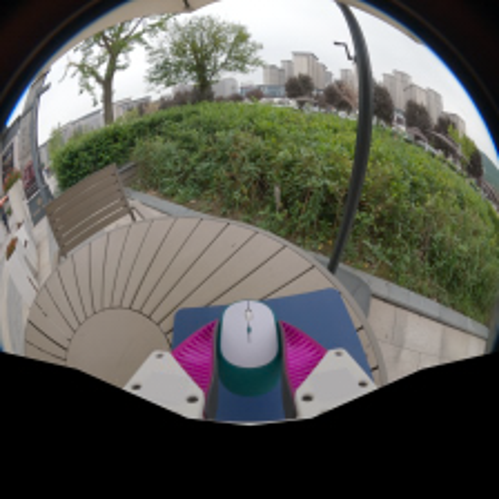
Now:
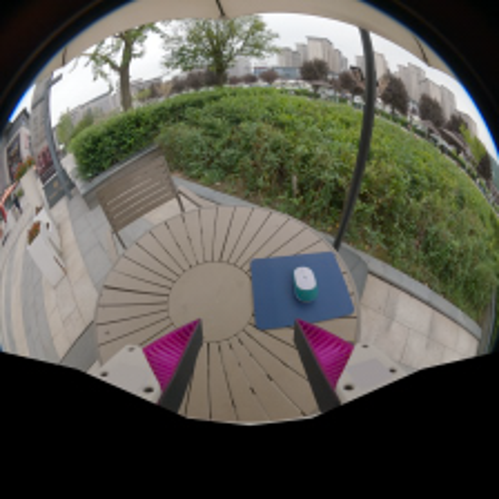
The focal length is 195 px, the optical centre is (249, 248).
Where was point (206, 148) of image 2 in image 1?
[180, 162]
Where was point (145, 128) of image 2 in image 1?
[123, 143]
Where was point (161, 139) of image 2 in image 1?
[136, 154]
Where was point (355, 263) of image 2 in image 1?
[356, 287]
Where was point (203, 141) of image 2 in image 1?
[178, 155]
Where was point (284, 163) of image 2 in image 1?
[264, 173]
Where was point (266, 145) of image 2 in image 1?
[243, 154]
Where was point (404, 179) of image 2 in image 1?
[404, 181]
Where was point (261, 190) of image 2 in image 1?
[240, 206]
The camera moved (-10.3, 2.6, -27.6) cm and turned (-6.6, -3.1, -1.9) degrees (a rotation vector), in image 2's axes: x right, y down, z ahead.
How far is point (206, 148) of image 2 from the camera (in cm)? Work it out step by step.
Same point in image 1: (180, 162)
Lens distortion: too large to triangulate
Depth by eye ≈ 213.0 cm
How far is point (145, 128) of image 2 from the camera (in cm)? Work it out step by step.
Same point in image 1: (123, 143)
Lens distortion: too large to triangulate
Depth by eye ≈ 245.5 cm
